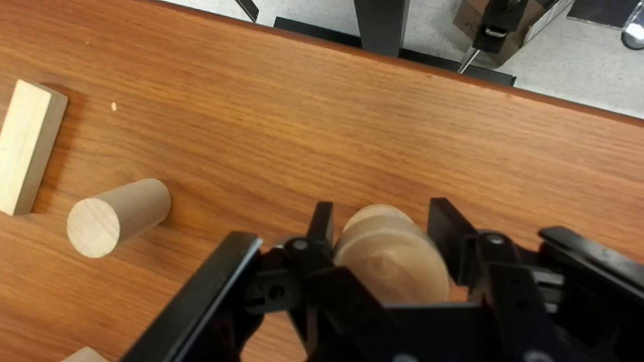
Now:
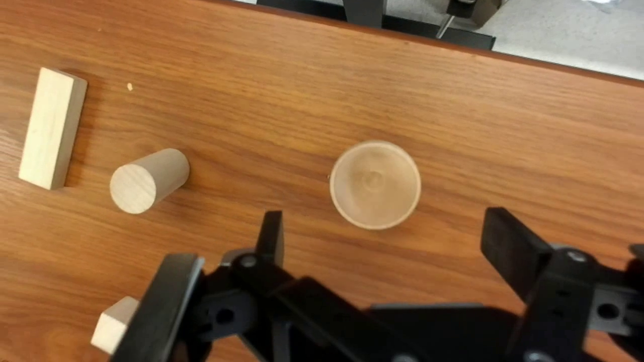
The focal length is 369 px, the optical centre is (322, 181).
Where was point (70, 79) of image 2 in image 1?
[48, 94]
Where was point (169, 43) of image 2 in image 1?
[161, 61]
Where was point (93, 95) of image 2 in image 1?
[73, 113]
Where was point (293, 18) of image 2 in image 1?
[301, 42]
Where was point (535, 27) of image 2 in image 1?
[558, 70]
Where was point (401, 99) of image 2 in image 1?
[420, 140]
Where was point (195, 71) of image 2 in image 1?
[187, 93]
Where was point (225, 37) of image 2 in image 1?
[223, 58]
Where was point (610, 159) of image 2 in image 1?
out of view
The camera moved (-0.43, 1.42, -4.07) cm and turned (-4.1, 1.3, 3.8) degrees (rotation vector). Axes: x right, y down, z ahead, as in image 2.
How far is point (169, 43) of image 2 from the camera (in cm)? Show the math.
Match in image 1: (161, 61)
Lens distortion: small
Without the rotation = (161, 61) rotated by (4.1, -1.3, -3.8) degrees = (138, 41)
Parallax in x = 138 - 169 = -31 px
Pixels from centre = 138 - 322 = -184 px
Depth = (focal length · move right - pixels from centre · move ahead) / parallax = (369 · (-0.43) - (-184) · (-4.07)) / (-31) = (-158.67 - 748.88) / (-31) = -907.55 / (-31) = 29.3 cm
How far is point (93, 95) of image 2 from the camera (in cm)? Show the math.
Match in image 1: (73, 113)
Lens distortion: small
Without the rotation = (73, 113) rotated by (4.1, -1.3, -3.8) degrees = (52, 102)
Parallax in x = 52 - 93 = -41 px
Pixels from centre = 52 - 322 = -270 px
Depth = (focal length · move right - pixels from centre · move ahead) / parallax = (369 · (-0.43) - (-270) · (-4.07)) / (-41) = (-158.67 - 1098.9) / (-41) = -1257.57 / (-41) = 30.7 cm
